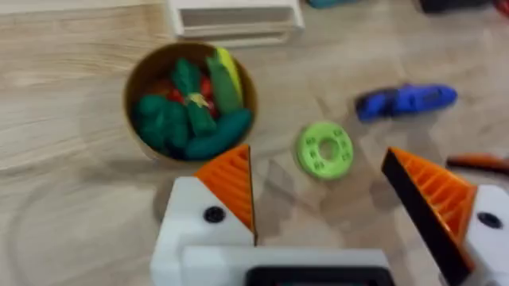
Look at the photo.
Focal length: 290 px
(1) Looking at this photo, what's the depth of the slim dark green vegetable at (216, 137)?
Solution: 31.4 centimeters, roughly.
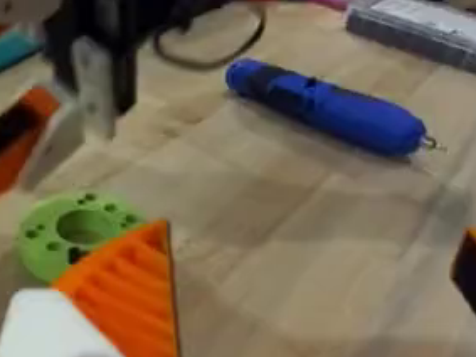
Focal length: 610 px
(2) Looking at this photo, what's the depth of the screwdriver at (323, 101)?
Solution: 58.0 centimeters, roughly.
